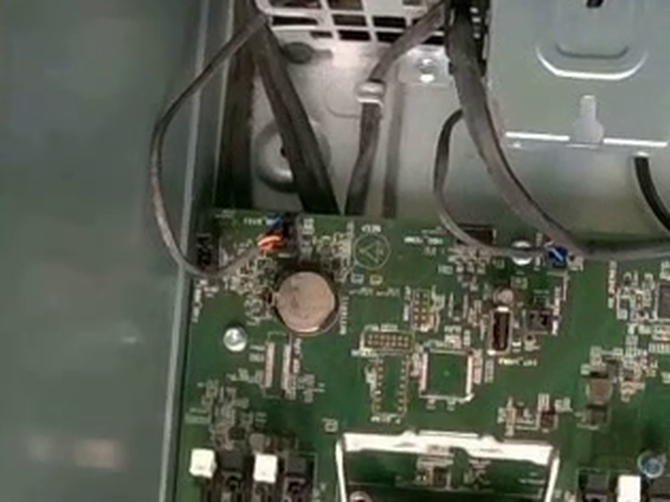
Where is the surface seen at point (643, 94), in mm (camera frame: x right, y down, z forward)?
(74, -38, 198)

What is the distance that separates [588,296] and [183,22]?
0.159 m

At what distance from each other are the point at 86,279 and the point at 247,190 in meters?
0.102

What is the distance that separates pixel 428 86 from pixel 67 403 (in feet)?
0.550

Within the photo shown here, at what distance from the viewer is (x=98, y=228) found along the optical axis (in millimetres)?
225

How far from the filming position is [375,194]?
0.303 metres

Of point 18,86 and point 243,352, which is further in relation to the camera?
point 243,352

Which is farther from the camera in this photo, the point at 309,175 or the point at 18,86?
the point at 309,175

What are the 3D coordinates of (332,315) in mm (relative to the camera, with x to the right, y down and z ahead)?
(0, 22, 282)

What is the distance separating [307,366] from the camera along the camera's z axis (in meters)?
0.284

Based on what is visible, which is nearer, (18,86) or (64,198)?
(18,86)

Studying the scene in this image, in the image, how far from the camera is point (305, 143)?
304mm

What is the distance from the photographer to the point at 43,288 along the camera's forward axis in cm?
19.7

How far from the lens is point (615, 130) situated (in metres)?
0.198

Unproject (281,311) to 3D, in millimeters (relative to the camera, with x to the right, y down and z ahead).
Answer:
(-17, 20, 283)

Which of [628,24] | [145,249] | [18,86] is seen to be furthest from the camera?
[145,249]

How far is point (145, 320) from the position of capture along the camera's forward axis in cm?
26.1

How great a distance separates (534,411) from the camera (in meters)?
0.272

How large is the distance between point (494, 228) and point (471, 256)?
0.012 m

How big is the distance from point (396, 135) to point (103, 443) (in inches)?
5.74

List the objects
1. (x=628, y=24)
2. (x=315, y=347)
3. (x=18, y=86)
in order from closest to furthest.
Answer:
1. (x=18, y=86)
2. (x=628, y=24)
3. (x=315, y=347)

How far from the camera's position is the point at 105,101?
0.734 feet

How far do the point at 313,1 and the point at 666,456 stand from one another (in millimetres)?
186
